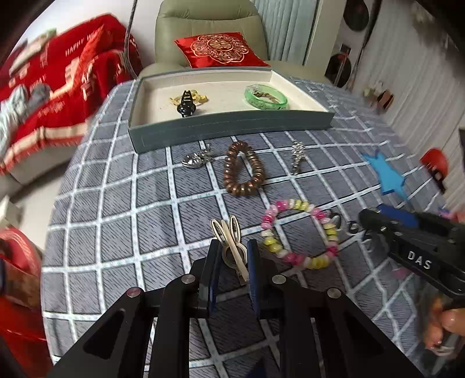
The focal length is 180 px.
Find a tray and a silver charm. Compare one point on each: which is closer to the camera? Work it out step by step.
Tray: at (232, 128), depth ≈ 20.0 cm
Silver charm: at (196, 158), depth ≈ 17.5 cm
Comparison: 17.5 < 20.0
Answer: silver charm
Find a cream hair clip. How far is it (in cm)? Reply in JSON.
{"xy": [231, 247], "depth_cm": 13.0}
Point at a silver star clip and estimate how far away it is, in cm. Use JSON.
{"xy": [297, 154], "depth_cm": 20.2}
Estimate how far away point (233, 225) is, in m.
0.143
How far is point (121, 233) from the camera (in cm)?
12.8
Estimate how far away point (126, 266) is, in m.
0.113
